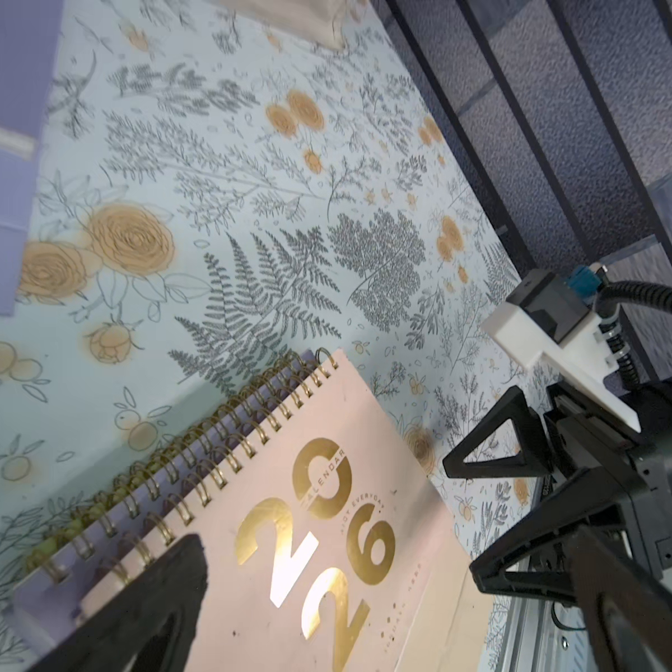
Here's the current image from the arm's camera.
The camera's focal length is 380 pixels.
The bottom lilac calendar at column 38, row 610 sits 4.6 in from the gripper's fingertips.
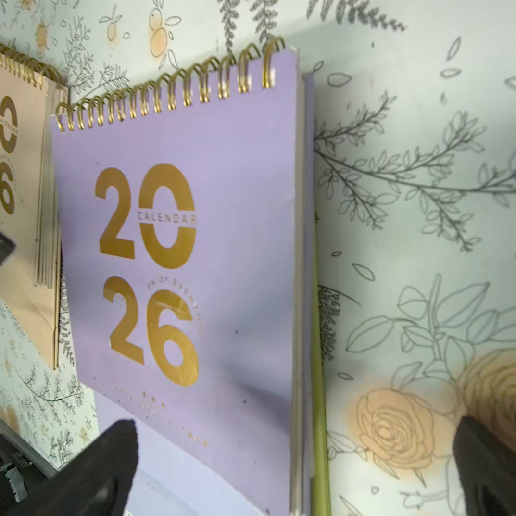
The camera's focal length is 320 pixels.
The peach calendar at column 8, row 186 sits 10.9 in from the gripper's fingertips.
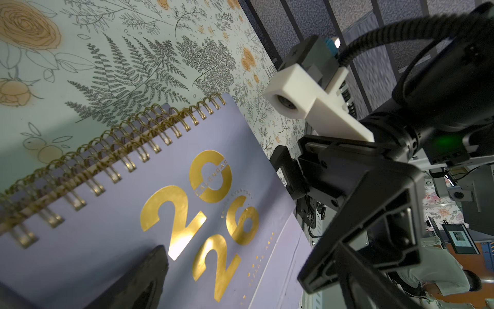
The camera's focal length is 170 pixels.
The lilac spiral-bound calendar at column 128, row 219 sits 2.6 in from the gripper's fingertips.
